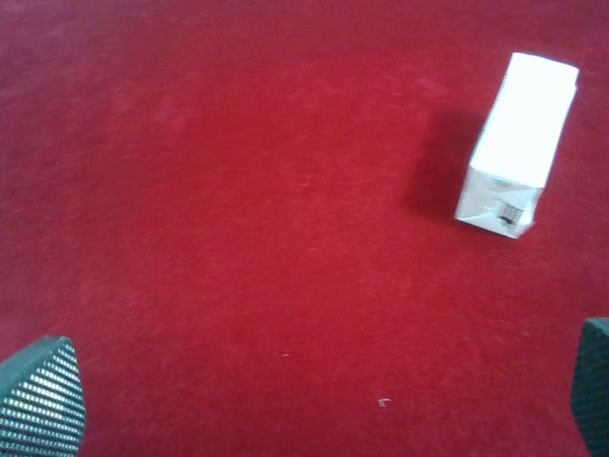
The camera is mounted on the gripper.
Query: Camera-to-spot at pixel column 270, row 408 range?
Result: approx. 0.335 m
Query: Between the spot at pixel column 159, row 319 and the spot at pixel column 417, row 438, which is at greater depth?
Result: the spot at pixel column 159, row 319
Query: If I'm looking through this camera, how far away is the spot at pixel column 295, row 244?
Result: approx. 0.391 m
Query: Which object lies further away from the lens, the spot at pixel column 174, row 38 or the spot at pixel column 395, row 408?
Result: the spot at pixel column 174, row 38
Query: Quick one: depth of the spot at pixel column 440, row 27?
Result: approx. 0.493 m
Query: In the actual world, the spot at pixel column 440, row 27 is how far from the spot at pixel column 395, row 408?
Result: approx. 0.315 m
